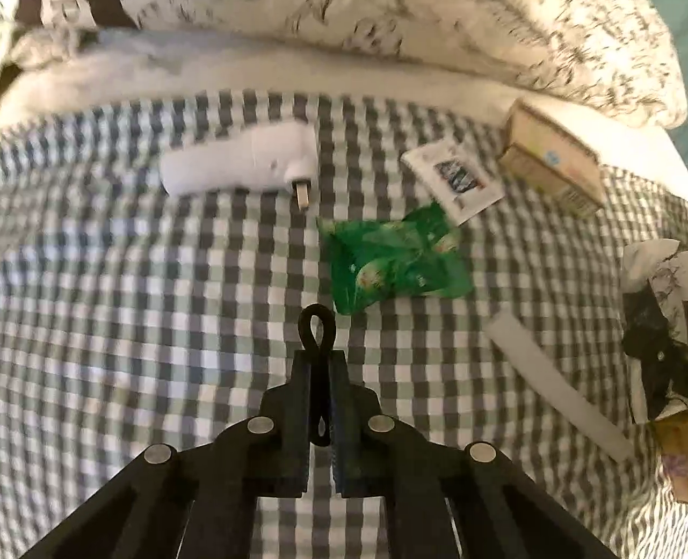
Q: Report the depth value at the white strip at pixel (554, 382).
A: 7.7 inches
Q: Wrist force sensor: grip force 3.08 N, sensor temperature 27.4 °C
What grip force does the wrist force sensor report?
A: The sensor reports a grip force of 3.08 N.
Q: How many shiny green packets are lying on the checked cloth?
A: Just one
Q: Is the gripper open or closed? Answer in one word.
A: Closed
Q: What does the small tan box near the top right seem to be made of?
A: It seems to be made of cardboard.
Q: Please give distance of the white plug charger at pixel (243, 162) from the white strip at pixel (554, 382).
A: 10.3 inches
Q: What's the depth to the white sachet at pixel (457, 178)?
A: 9.0 inches
